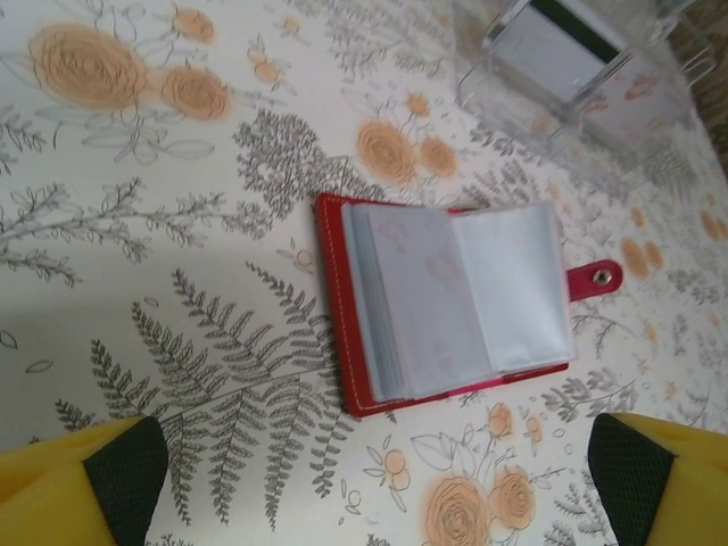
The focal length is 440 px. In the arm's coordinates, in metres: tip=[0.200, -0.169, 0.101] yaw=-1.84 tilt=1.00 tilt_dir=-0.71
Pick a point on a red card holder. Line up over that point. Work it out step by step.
Red card holder: pixel (600, 278)
Where the gripper would land: (241, 450)
Error right in the picture ≈ 0.212 m
Error up in the picture ≈ 0.103 m
Picture right, in the arm's axes = (cos(yaw), sin(yaw)) = (cos(-1.84), sin(-1.84)) = (-0.266, -0.964)
Picture up, in the arm's axes = (-sin(yaw), cos(yaw)) = (0.964, -0.266)
Move = error right × picture right + error up × picture up = 0.212 × (-0.266, -0.964) + 0.103 × (0.964, -0.266) = (0.043, -0.232) m
Target = tip + move = (0.200, -0.169) + (0.043, -0.232) = (0.243, -0.401) m
Length of the move = √(0.043² + (-0.232)²) = 0.236 m
Lined up before the move (within 0.02 m)? 0.236 ≥ 0.02, so no
